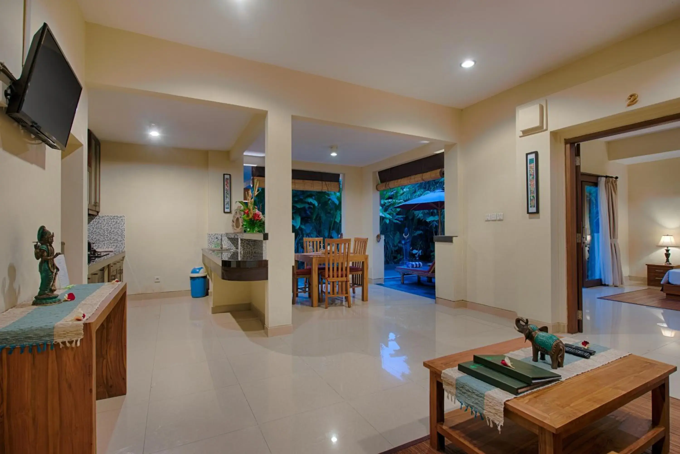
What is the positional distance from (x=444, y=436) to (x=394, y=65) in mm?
3363

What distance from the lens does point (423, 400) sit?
86.2 inches

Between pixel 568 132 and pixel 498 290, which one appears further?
pixel 498 290

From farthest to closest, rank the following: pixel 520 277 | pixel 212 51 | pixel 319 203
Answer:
1. pixel 319 203
2. pixel 520 277
3. pixel 212 51

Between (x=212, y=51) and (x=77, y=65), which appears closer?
(x=77, y=65)

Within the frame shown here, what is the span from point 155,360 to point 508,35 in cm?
430

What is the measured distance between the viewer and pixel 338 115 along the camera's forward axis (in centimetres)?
388

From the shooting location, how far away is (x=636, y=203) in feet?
22.8

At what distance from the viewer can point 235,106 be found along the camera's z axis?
3369mm

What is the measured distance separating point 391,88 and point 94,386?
402cm

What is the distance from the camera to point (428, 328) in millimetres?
3820

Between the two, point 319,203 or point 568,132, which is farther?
point 319,203

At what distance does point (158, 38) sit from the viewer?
9.93 ft

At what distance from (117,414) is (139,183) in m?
4.54

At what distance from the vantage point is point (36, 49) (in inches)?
60.8

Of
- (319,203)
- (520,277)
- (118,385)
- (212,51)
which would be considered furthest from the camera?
(319,203)

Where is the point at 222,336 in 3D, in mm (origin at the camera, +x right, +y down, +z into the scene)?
(-1272, 1184, 3562)

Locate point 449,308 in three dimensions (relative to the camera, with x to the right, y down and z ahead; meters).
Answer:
(1.60, 1.20, 4.83)

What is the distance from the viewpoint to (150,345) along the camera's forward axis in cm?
328

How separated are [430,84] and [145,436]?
4.21m

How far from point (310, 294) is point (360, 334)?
1.95 meters

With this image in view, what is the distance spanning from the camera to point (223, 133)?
16.4 ft

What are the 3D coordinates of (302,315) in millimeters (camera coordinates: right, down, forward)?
(-513, 1206, 4473)
